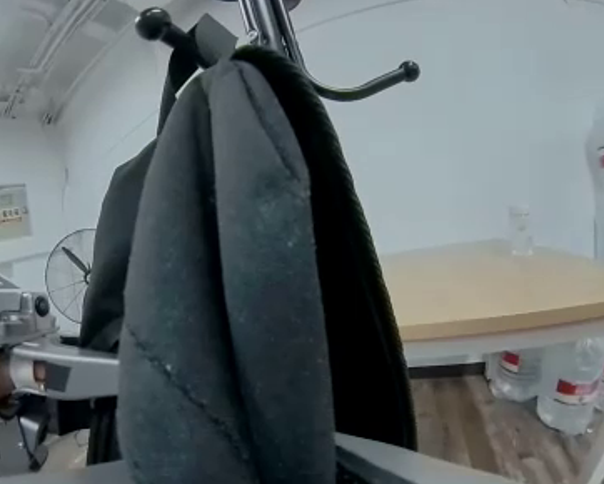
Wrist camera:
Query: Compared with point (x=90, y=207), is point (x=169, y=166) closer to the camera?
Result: Yes
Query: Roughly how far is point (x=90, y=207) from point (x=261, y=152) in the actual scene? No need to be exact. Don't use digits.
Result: Two thousand seven hundred four millimetres
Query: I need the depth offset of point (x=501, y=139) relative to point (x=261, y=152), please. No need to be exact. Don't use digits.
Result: Nine hundred ninety-four millimetres
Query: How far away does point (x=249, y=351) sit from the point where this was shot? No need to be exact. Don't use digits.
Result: Fifty-nine millimetres
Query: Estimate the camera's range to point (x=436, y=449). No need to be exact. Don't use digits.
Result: Seven hundred thirty-one millimetres
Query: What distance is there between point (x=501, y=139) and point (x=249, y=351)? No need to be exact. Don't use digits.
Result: One thousand five hundred fourteen millimetres
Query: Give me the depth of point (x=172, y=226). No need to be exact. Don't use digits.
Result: Sixty-seven millimetres
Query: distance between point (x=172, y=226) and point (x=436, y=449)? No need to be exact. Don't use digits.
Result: One thousand two hundred nineteen millimetres
